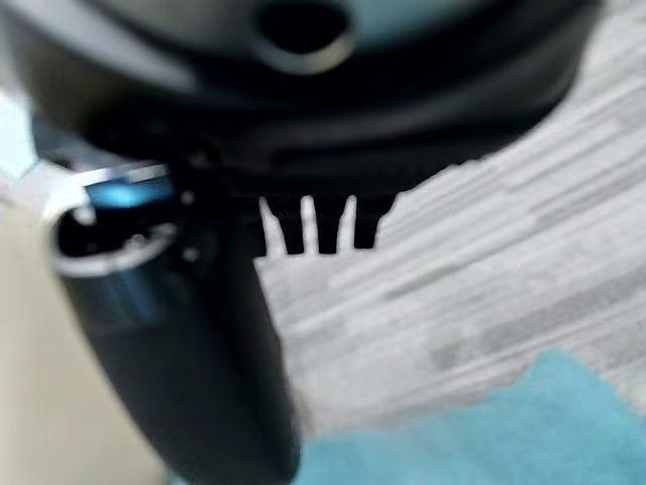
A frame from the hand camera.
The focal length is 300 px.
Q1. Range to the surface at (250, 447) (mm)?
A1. 78 mm

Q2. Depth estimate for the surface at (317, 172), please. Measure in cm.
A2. 6.0 cm

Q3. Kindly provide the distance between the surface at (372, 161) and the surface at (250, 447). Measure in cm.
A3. 7.5 cm

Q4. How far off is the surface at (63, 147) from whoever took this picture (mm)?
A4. 57 mm

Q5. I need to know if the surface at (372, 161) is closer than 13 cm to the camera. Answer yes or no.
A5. yes

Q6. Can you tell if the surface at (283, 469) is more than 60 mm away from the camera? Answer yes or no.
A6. yes

